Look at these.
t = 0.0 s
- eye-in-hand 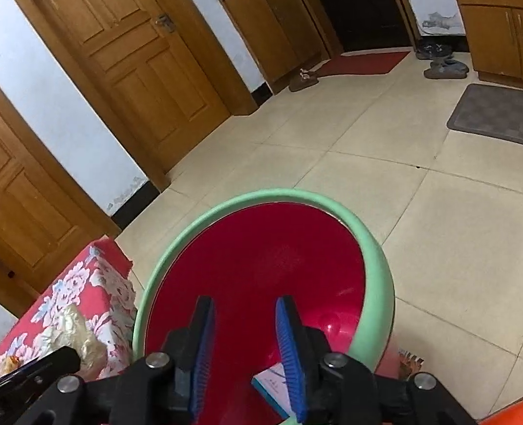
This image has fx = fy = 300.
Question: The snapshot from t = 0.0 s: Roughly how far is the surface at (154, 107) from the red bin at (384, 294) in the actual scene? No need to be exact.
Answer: Roughly 7 feet.

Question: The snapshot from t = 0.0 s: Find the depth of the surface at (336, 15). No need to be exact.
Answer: Roughly 7 feet.

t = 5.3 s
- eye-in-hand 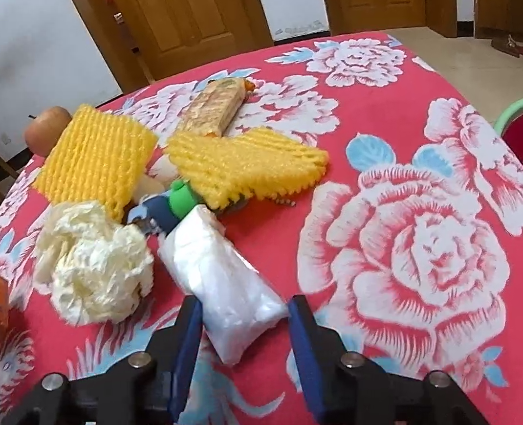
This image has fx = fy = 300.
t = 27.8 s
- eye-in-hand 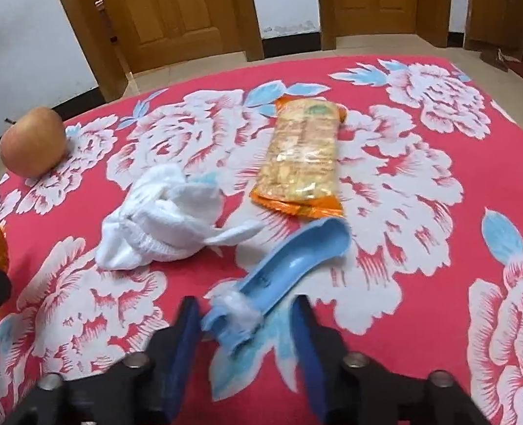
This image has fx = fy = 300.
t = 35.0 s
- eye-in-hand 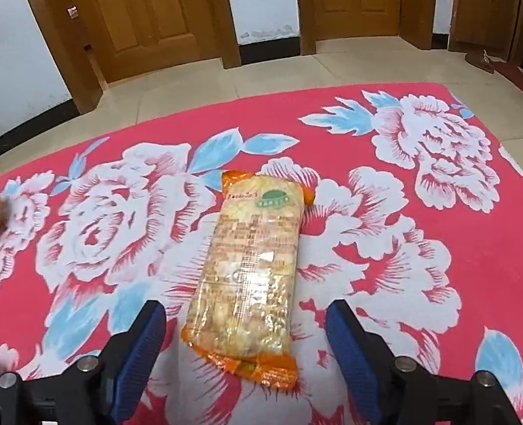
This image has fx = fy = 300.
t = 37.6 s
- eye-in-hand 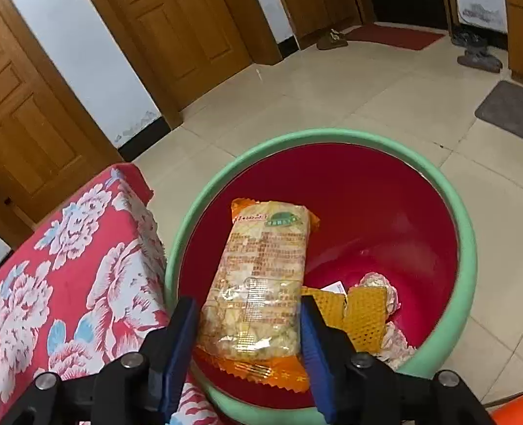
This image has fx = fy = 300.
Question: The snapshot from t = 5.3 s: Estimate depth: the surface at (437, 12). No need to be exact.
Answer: Roughly 5 feet.

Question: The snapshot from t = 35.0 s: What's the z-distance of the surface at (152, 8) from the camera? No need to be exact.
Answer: Roughly 4 feet.

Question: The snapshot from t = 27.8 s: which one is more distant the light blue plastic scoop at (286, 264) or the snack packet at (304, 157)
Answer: The snack packet.

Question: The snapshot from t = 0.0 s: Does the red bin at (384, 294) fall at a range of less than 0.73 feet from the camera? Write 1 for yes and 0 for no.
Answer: 1

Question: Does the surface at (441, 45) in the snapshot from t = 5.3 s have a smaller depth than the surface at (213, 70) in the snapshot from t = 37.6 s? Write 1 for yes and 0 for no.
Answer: 1

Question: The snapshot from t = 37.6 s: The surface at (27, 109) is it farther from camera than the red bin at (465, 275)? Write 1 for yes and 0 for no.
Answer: 1

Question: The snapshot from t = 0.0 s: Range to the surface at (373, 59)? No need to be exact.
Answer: Roughly 6 feet.

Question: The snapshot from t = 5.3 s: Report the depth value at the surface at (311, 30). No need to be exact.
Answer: Roughly 5 feet.

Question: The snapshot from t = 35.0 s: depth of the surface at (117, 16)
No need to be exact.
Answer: Roughly 4 feet.

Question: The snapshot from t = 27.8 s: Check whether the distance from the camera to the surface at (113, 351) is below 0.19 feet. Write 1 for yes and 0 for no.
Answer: 0

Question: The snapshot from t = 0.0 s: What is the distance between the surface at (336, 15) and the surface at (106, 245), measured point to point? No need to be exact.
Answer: Roughly 9 feet.

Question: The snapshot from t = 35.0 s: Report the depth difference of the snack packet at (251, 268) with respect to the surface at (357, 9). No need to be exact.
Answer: Roughly -5 feet.

